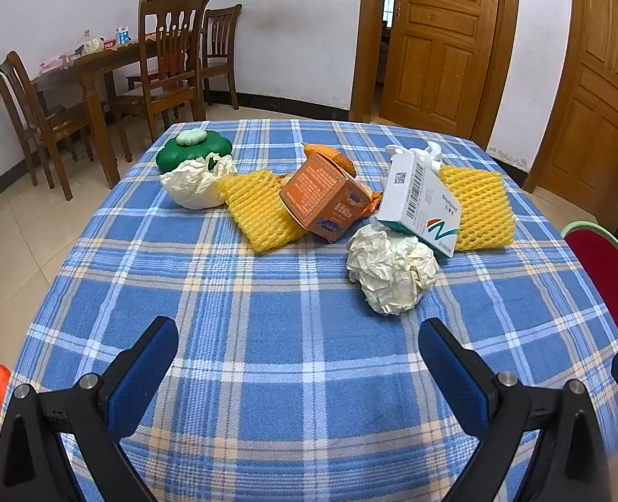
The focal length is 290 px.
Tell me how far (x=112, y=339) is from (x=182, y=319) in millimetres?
55

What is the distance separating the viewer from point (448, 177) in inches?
9.44

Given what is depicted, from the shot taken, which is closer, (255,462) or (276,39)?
(255,462)

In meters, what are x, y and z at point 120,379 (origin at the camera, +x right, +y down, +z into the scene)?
(-0.054, 0.038, 0.064)

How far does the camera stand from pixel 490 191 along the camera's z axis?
0.234 metres

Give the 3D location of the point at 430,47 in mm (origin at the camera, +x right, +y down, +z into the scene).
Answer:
(874, -1419, 1506)

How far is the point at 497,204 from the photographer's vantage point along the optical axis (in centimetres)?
22.9

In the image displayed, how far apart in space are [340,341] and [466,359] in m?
0.100

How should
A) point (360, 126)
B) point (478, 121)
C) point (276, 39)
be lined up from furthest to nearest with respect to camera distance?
1. point (276, 39)
2. point (478, 121)
3. point (360, 126)

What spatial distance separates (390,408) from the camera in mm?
141

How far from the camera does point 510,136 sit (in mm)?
1369

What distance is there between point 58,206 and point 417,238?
176.3cm

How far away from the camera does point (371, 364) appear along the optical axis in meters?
0.161

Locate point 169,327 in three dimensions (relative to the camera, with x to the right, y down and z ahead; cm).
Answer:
(-5.4, 3.1, 10.0)

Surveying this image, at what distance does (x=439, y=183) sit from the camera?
0.193 metres

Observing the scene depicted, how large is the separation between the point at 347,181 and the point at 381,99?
7.359 feet

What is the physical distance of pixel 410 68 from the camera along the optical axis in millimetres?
1711

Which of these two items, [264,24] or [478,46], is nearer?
[478,46]

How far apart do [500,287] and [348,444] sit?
0.582 feet

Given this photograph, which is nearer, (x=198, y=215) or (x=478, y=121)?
(x=198, y=215)

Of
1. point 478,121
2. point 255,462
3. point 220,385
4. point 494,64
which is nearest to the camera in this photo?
point 255,462

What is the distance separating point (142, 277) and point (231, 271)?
7.4cm

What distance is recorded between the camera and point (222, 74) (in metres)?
1.826
